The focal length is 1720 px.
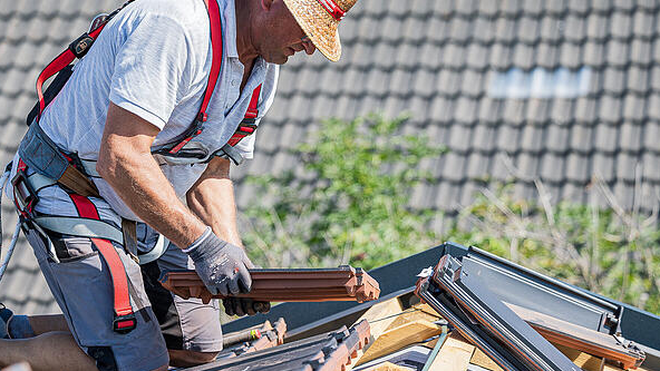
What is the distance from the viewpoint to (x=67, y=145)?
488cm

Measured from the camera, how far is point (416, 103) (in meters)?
13.8

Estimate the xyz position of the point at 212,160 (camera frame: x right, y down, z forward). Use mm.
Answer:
(-409, -85, 5962)

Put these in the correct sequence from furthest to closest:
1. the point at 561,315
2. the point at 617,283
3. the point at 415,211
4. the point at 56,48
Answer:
1. the point at 56,48
2. the point at 415,211
3. the point at 617,283
4. the point at 561,315

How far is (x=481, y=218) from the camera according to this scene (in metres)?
12.2

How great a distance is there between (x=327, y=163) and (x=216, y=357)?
6.15m

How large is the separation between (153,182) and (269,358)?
585 millimetres

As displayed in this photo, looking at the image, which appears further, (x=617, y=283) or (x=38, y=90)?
(x=617, y=283)

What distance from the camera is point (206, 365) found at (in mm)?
4692

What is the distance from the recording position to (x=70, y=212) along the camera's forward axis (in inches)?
190

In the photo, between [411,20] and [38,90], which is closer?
[38,90]

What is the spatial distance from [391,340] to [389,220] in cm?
596

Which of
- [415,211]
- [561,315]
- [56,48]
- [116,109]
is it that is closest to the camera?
[116,109]

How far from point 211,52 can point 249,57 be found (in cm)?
34

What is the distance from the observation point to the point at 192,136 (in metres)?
5.06

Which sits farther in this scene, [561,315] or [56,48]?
[56,48]

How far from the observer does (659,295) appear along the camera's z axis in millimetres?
10268

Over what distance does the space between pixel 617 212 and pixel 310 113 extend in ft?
11.5

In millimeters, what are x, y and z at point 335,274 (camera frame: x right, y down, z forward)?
(13, 229, 4410)

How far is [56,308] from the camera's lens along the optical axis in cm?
1269

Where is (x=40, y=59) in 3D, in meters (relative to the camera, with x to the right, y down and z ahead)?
(-2.54, -1.11, 15.07)

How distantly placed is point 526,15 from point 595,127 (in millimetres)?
1670

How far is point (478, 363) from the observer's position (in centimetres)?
488
